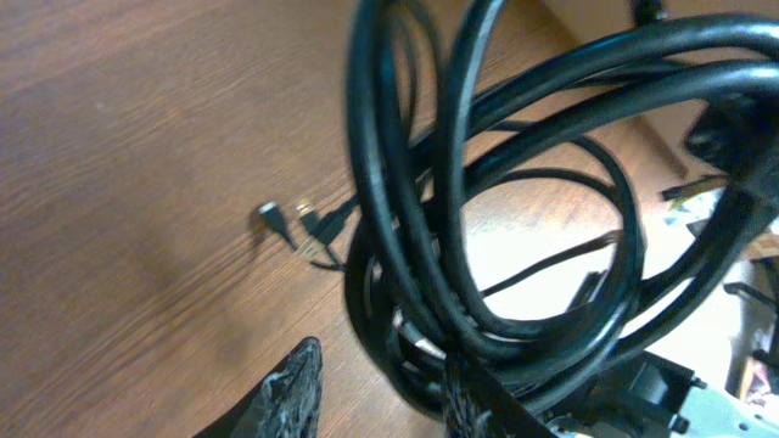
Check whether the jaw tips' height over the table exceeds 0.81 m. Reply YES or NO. NO
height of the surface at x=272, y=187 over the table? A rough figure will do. 0.00 m
